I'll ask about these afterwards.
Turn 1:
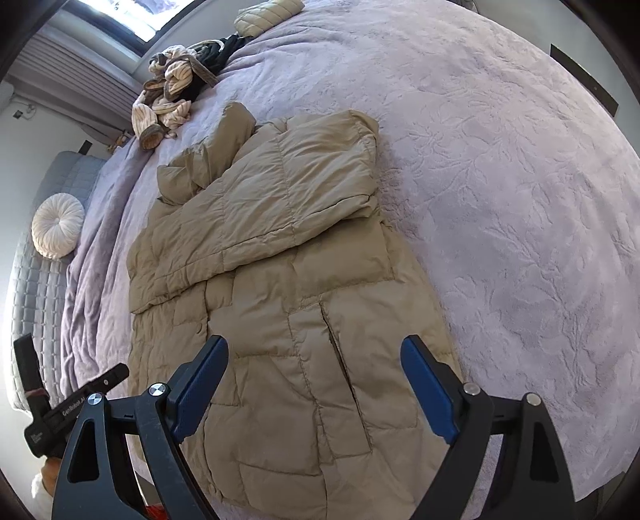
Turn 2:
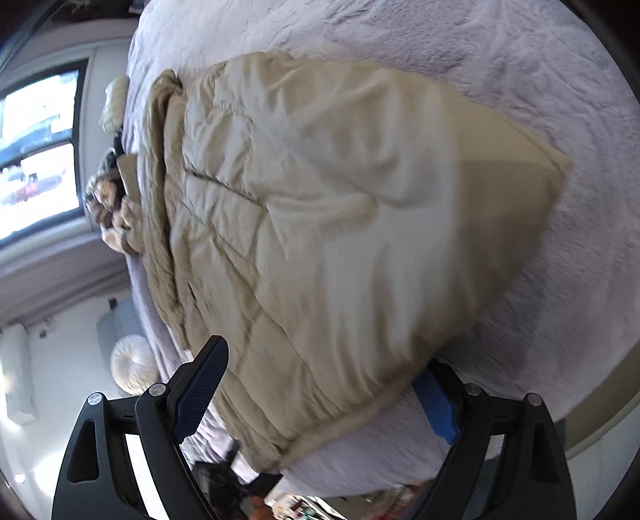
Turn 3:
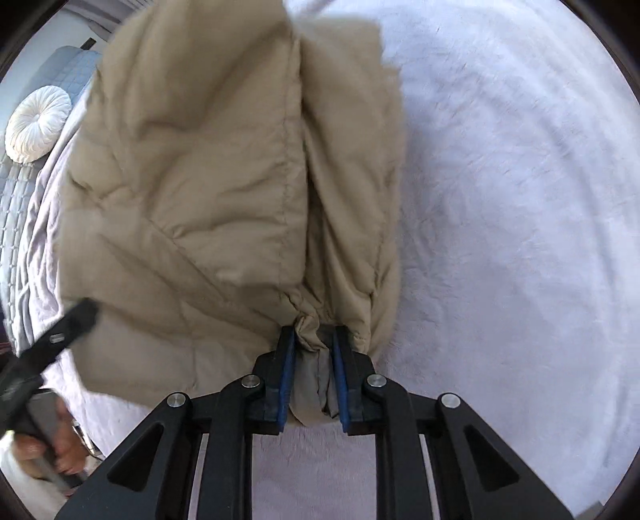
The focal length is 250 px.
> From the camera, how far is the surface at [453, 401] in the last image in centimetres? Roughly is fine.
That's 7 centimetres.
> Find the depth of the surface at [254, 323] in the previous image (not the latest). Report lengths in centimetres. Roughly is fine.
Looks like 15 centimetres.
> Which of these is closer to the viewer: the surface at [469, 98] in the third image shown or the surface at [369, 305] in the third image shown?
The surface at [369, 305] in the third image shown is the nearer one.
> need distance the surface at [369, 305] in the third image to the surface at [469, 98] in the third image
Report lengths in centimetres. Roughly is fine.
Looks like 20 centimetres.
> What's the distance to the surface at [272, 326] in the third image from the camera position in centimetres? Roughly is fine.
Roughly 12 centimetres.
